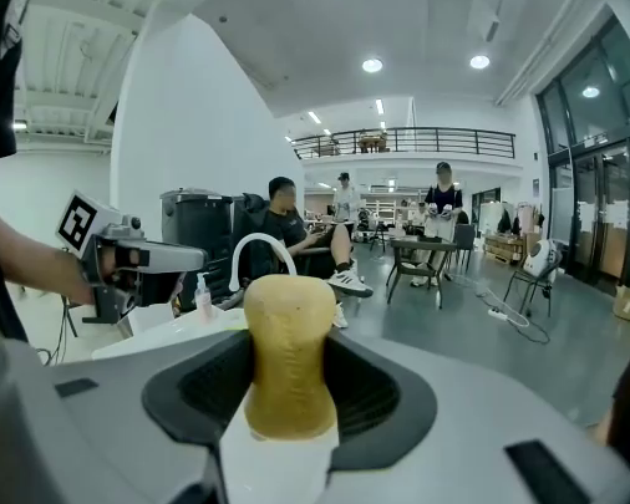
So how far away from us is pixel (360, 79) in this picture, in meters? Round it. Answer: 4.52 meters
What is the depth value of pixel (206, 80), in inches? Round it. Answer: 55 inches
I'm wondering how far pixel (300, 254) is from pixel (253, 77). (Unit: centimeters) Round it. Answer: 711 centimeters
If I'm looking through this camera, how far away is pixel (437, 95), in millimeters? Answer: 4321 millimeters
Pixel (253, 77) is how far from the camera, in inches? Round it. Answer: 185 inches
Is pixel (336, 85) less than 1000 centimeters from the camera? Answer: yep
